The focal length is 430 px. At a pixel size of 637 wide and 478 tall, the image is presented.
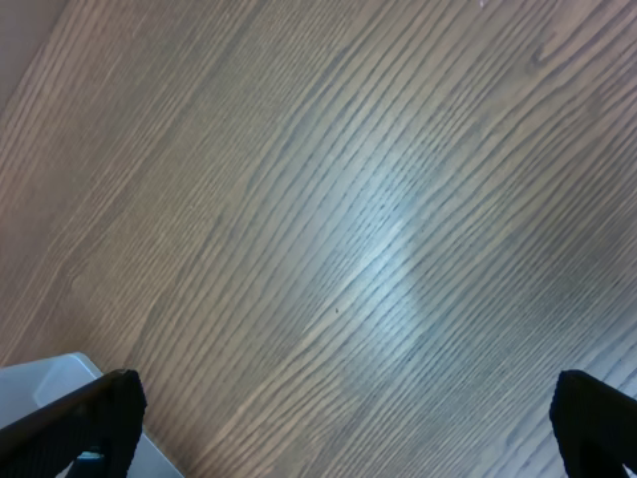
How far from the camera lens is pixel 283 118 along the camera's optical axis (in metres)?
0.356

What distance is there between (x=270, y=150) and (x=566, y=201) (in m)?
0.229

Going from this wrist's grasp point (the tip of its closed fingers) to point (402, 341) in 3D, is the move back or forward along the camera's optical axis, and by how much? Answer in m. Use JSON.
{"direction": "forward", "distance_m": 0.237}

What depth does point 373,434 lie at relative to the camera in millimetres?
342

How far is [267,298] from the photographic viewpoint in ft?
1.201

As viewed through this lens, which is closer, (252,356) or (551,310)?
(551,310)

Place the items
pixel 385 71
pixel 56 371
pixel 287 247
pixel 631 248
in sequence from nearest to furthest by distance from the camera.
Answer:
pixel 631 248, pixel 385 71, pixel 287 247, pixel 56 371

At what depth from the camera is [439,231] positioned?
0.320 m

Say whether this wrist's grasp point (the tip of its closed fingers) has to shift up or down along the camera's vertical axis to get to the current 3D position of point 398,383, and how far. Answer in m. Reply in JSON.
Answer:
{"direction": "down", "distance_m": 0.078}

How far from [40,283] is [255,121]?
0.278m

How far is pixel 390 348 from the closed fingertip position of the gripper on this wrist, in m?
0.251

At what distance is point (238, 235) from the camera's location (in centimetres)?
37.2

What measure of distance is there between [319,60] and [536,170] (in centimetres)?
18.7

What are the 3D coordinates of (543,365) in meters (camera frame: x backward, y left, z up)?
(-0.301, -0.162, -0.091)

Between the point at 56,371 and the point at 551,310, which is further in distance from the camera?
the point at 56,371

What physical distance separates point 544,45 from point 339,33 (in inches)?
6.00

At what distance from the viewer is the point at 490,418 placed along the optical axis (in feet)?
1.029

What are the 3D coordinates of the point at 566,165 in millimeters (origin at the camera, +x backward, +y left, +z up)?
(-292, -174, 52)

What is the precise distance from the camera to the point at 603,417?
0.237ft

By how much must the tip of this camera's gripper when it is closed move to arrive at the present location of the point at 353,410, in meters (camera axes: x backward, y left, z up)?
(-0.251, -0.024, -0.104)

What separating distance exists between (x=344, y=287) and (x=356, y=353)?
0.054m

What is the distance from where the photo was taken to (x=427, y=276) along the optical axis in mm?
324

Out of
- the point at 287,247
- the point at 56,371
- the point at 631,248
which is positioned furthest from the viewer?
the point at 56,371

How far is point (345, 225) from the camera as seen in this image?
343mm

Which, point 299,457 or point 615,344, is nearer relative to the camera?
point 615,344

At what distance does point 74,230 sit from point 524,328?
41.1 cm

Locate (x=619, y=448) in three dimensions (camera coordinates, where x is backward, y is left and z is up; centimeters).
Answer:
(-6.8, -5.0, -3.5)
